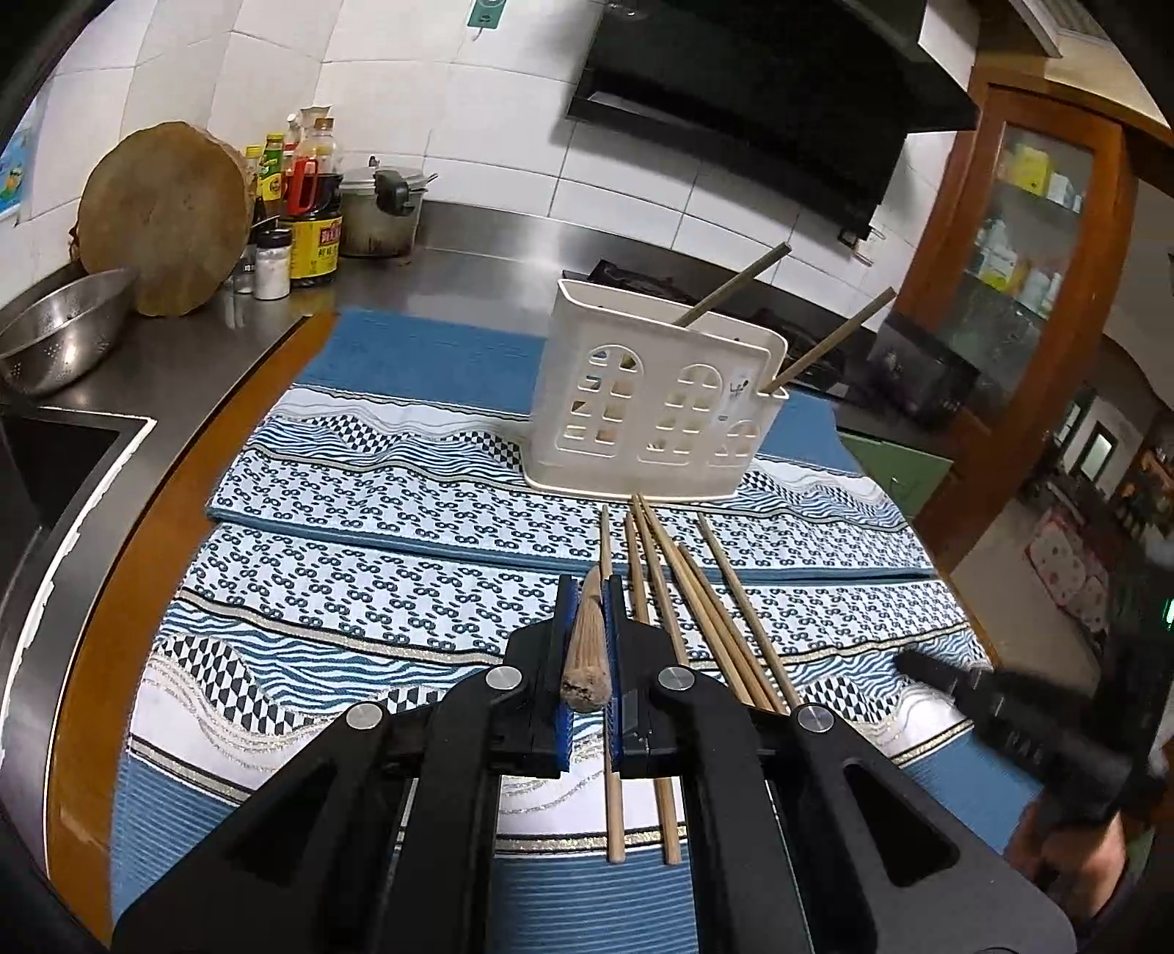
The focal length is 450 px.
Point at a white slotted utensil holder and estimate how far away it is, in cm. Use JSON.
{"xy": [654, 397], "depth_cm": 30.1}
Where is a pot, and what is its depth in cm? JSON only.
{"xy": [382, 210], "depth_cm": 67.6}
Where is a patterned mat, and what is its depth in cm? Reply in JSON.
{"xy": [382, 544], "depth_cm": 25.3}
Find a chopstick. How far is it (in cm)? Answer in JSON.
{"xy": [588, 654], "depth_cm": 8.0}
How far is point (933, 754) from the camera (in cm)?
21.6
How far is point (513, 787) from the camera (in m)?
0.170
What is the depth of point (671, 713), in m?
0.071
